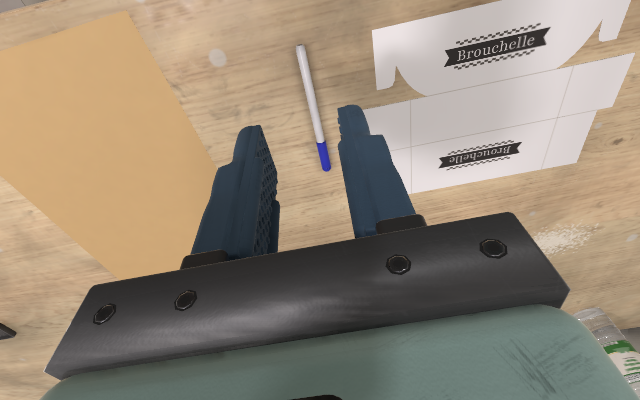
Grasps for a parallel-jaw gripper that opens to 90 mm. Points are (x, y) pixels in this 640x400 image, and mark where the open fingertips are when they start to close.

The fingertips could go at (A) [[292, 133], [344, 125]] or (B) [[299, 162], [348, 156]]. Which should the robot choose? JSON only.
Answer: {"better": "A", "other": "off_balance"}

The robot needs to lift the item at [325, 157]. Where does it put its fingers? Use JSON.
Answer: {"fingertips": [[299, 116], [330, 109]]}

